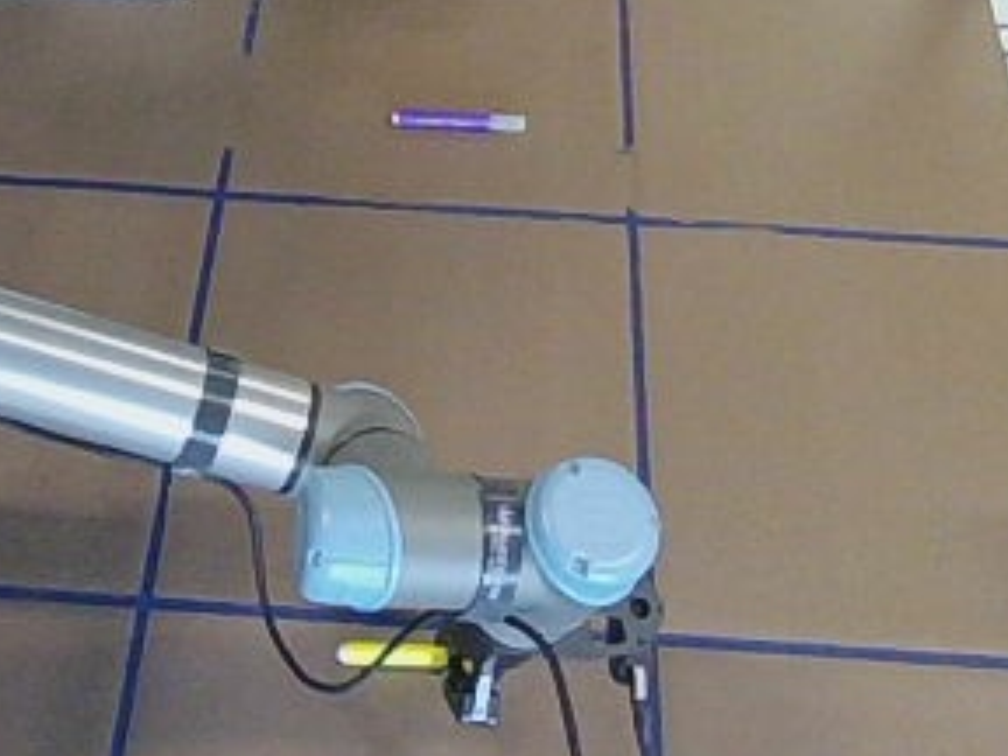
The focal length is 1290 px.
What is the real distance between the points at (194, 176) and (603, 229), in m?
0.402
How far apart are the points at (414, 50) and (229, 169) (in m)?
0.243
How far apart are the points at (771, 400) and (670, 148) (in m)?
0.287
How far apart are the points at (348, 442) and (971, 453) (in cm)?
61.1
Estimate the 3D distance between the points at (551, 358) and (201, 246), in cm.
34.5
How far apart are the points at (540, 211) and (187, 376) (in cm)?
54.6
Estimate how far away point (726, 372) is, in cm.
114.6
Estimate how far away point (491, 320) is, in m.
1.178
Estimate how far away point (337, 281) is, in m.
1.198
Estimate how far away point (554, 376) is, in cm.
114.6
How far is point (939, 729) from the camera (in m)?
0.971
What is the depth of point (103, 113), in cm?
131.4
